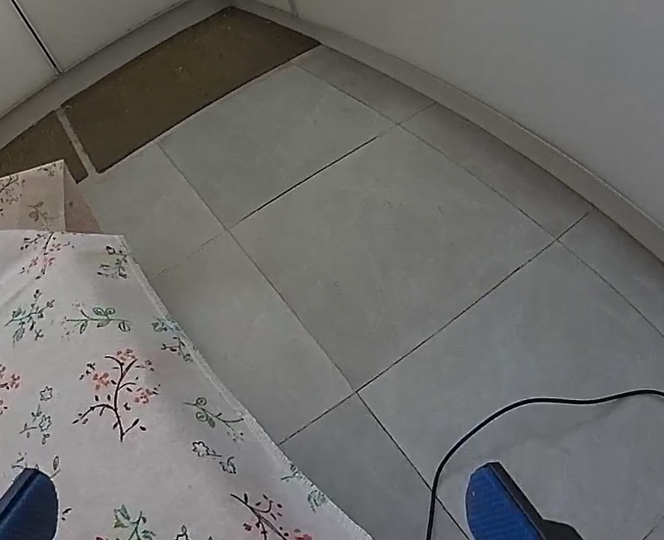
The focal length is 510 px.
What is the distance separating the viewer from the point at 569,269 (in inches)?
21.24

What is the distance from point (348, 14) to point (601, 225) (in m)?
0.472

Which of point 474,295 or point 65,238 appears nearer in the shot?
point 65,238

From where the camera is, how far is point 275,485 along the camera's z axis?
8.90 inches

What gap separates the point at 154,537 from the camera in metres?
0.191

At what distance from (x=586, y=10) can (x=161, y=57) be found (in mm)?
973

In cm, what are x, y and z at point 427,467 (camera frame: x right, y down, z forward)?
(9.2, 17.9, 44.3)

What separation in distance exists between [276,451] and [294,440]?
0.246m

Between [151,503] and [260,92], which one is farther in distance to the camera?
[260,92]

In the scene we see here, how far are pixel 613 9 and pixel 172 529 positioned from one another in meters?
0.486

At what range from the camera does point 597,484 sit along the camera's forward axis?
396 millimetres

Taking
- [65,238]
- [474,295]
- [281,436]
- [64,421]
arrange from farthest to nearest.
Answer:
[474,295] → [281,436] → [65,238] → [64,421]

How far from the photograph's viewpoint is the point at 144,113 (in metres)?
0.932

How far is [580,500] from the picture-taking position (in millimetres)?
391

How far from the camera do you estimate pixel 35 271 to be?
316mm

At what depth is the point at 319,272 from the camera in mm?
604

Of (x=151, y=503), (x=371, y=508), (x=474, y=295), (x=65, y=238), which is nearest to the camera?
(x=151, y=503)

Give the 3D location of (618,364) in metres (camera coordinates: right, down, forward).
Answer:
(0.298, 0.087, 0.460)

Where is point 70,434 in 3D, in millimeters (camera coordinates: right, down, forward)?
(-135, 84, 231)

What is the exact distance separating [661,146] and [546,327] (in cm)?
22.3

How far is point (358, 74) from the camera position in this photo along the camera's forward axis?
846mm

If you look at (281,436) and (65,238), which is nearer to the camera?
(65,238)

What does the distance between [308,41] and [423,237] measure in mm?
571
